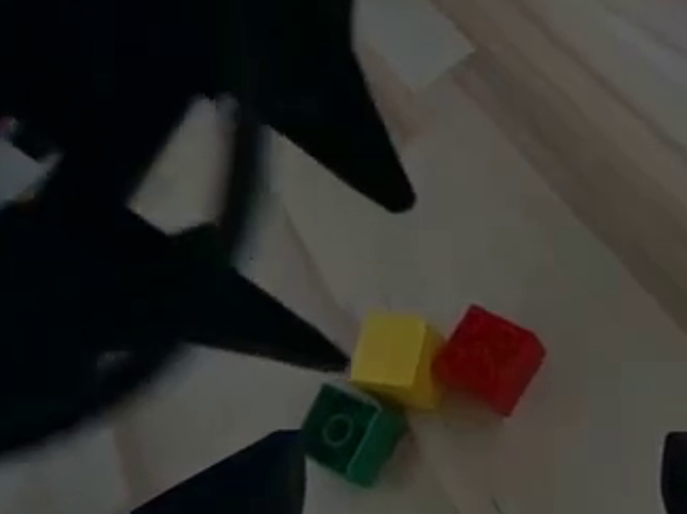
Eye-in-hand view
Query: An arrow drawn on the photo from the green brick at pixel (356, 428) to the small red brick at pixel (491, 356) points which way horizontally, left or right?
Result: right
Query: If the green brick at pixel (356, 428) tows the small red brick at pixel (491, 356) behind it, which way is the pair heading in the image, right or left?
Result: left
